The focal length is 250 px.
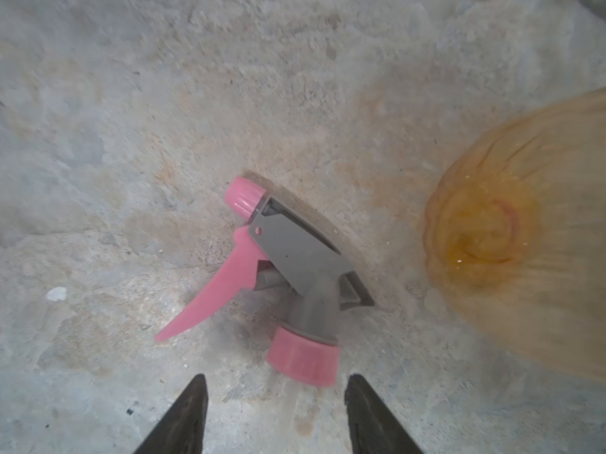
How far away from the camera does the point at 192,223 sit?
4.67 inches

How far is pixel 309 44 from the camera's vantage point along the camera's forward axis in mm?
126

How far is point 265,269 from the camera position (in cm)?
11.2

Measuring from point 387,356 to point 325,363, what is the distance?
5.3cm

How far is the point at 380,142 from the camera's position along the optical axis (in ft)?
0.440

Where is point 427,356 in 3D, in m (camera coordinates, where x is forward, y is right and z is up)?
(0.143, 0.067, -0.066)

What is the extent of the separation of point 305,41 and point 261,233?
8.8 centimetres

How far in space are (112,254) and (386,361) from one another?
5.85 inches

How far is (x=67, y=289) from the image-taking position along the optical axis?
0.109m

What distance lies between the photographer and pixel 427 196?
0.459 ft

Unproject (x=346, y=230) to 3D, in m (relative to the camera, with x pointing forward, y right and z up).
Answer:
(0.133, 0.021, -0.003)

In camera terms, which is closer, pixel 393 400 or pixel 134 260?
pixel 134 260

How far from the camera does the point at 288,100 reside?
0.125 meters

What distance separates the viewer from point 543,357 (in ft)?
0.510

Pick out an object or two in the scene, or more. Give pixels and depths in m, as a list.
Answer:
- pink-and-grey spray nozzle (291, 271): 0.109 m
- orange bottle (554, 256): 0.154 m
- stone floor (82, 118): 0.108 m

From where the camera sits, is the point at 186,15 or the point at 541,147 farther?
the point at 541,147

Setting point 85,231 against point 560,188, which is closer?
point 85,231

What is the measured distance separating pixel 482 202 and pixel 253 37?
0.138 metres
